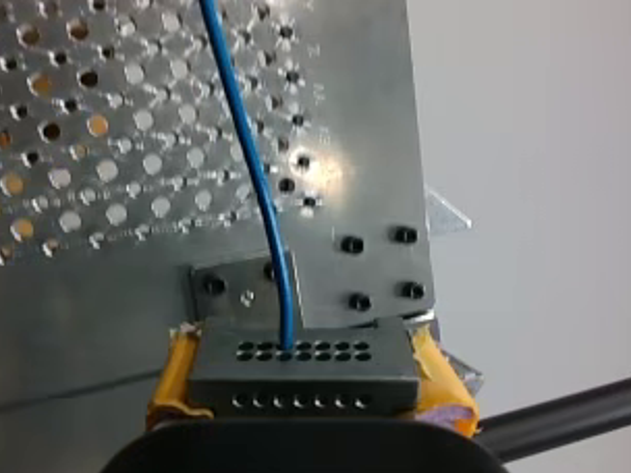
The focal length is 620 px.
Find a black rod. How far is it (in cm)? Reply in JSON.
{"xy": [522, 432], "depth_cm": 39.7}
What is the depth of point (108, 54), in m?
0.272
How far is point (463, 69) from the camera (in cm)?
33.9
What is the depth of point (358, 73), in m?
0.301
